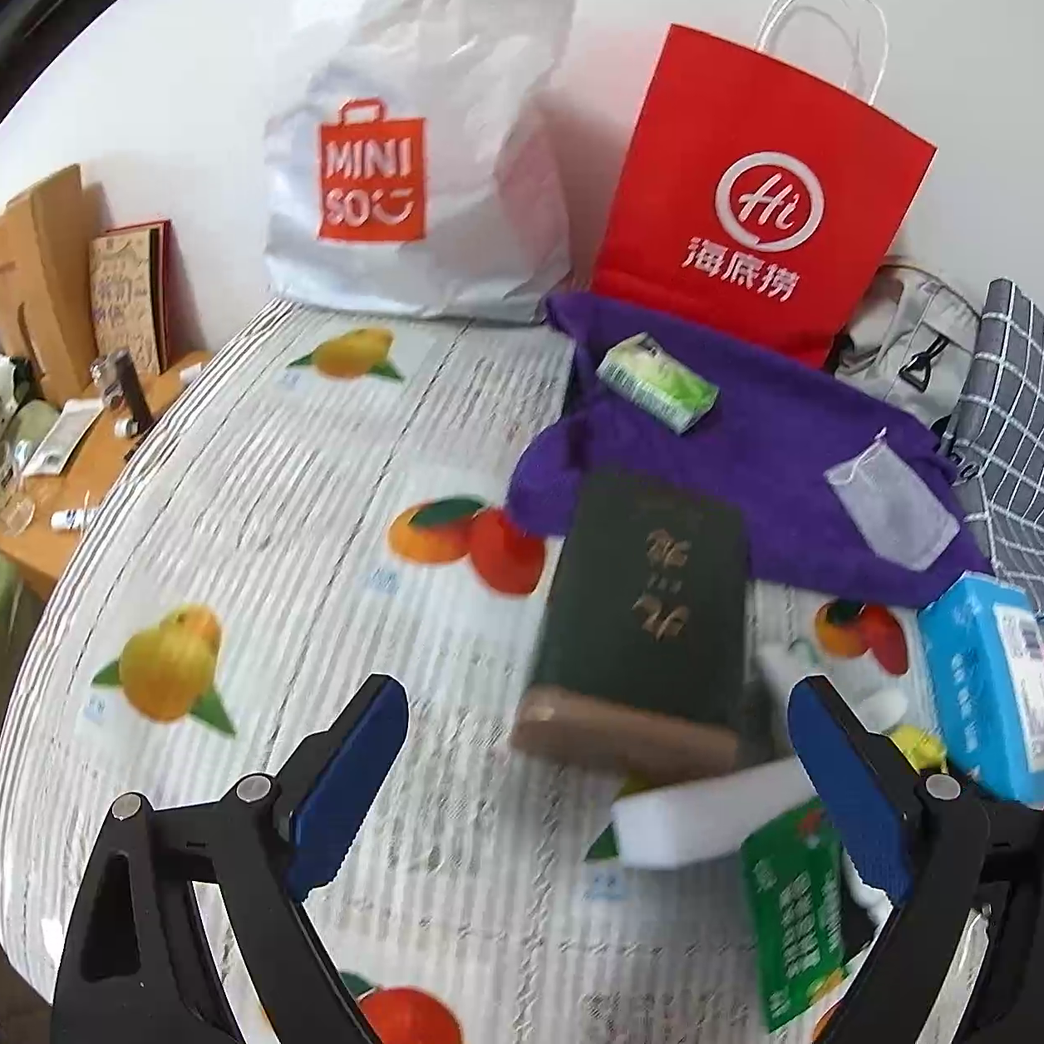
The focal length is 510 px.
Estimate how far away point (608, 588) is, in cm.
19.1
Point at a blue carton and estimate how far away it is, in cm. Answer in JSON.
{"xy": [997, 704], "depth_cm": 22.1}
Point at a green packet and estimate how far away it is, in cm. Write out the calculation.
Position in the image: (637, 366)
Endpoints: (612, 348), (702, 417)
Size in the image = sqrt((702 - 612)**2 + (417 - 348)**2) = 113 px
Real size ~ 7.7 cm
Distance = focal length * real size / size in the image = 510 * 7.7 / 113 = 34.8 cm
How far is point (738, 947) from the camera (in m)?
0.169
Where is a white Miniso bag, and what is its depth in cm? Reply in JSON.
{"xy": [416, 190], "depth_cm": 24.8}
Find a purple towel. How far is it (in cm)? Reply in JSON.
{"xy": [780, 422], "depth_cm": 39.3}
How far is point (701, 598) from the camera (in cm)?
19.8
